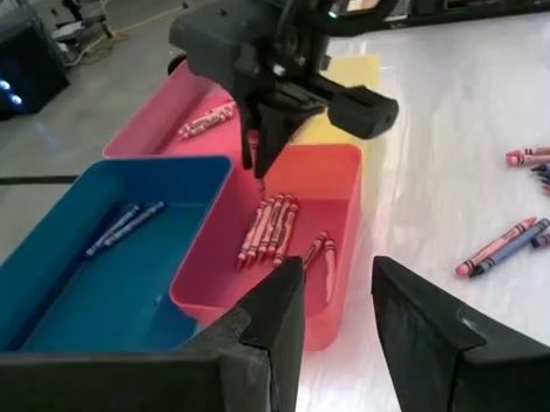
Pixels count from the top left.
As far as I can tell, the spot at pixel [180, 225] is 0.444 m from the camera.
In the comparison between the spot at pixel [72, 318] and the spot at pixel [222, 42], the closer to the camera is the spot at pixel [222, 42].
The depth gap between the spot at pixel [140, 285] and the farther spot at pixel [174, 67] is 0.268 m.
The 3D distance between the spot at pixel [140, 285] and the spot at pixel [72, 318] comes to 0.072 m.
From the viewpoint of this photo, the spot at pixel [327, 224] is 0.386 m away.
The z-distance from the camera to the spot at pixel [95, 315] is 0.383 m.
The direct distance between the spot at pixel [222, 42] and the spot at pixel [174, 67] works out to 0.441 m.
